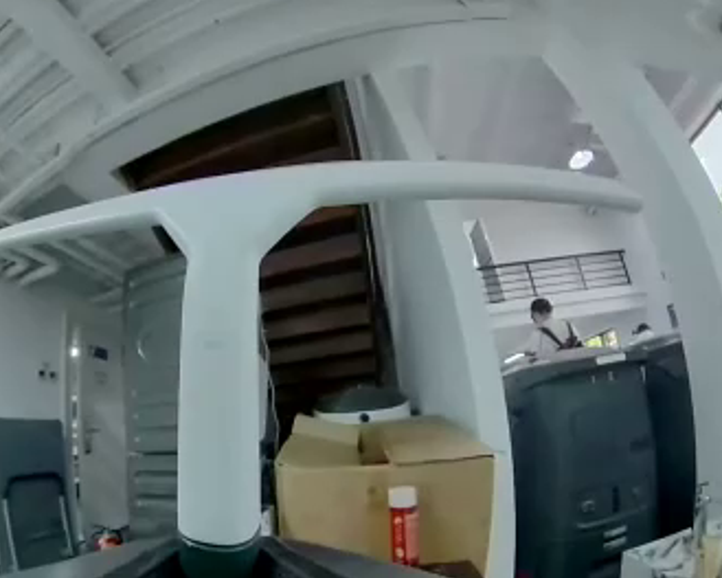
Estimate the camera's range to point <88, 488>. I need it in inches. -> 65.3
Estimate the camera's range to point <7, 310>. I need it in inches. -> 59.3
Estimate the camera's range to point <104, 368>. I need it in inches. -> 89.5
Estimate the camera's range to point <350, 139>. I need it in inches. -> 72.6
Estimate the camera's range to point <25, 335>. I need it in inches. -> 63.4
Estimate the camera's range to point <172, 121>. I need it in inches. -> 54.3
